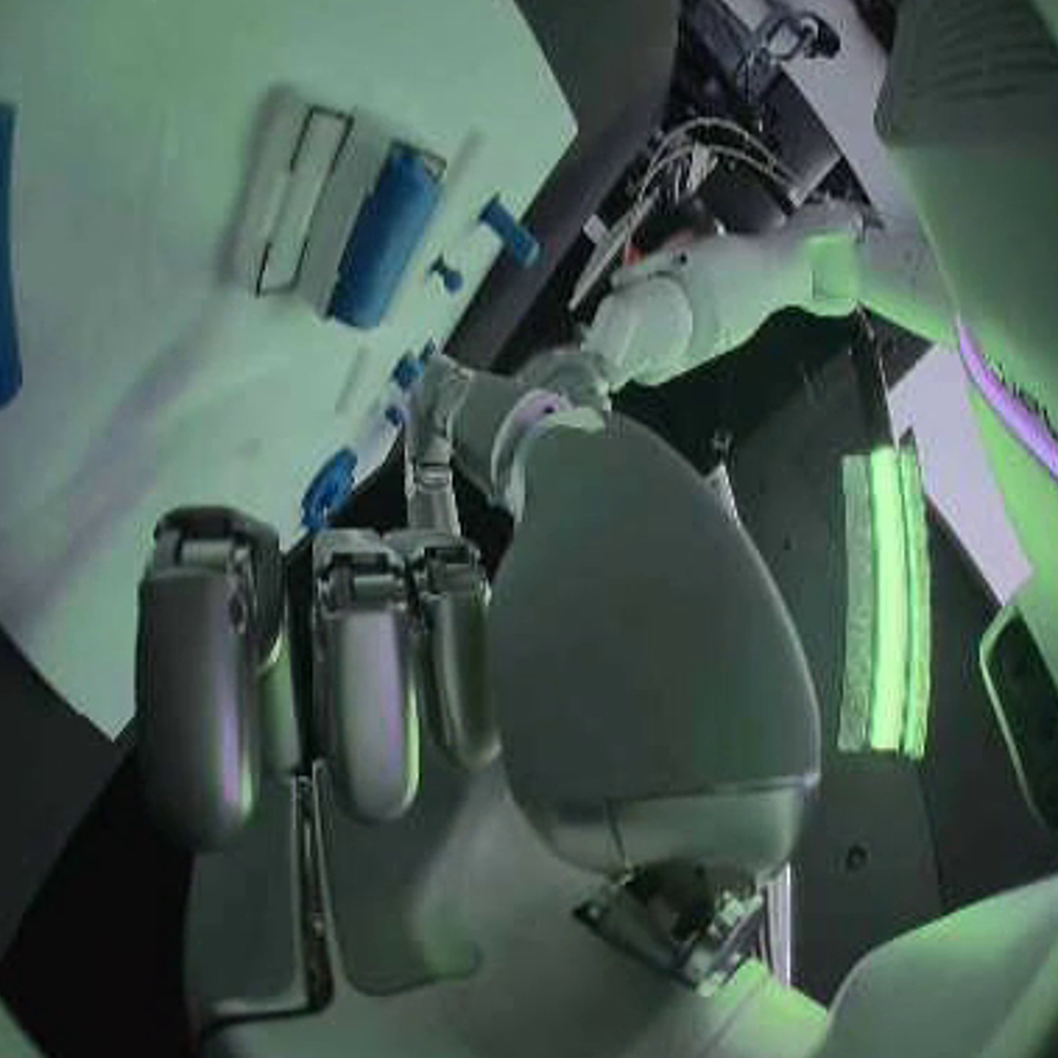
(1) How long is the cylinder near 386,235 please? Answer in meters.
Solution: 0.063 m.
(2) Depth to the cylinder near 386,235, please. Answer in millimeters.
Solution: 127 mm.
